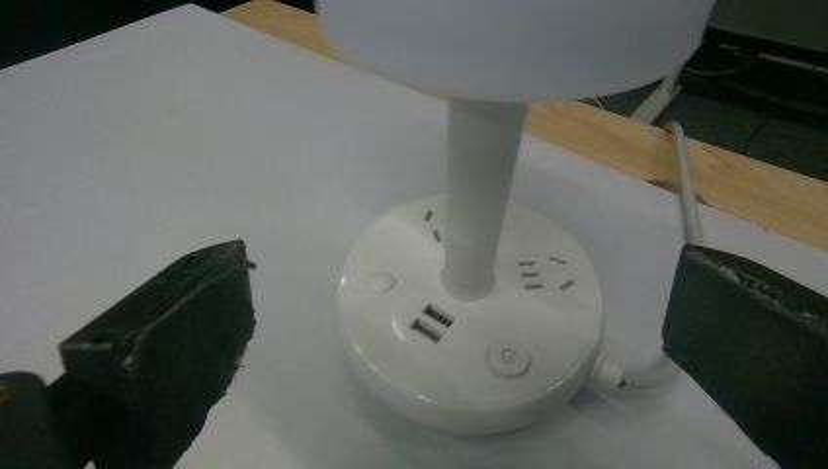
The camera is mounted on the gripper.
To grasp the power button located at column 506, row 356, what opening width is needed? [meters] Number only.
0.016

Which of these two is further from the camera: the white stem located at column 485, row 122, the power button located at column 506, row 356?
power button

